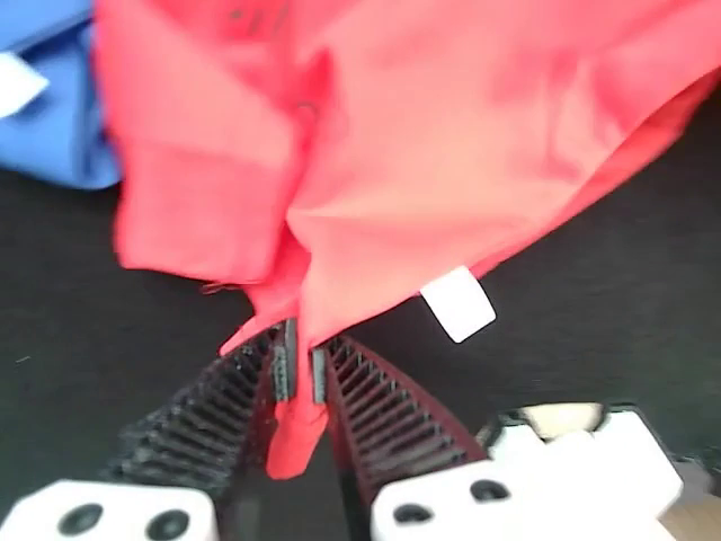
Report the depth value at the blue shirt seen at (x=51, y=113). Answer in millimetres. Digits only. 166
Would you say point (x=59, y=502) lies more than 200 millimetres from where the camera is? Nope.
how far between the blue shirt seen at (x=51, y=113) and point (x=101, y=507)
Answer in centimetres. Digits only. 14.0
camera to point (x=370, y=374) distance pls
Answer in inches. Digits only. 4.5
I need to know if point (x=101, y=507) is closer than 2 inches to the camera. Nope.
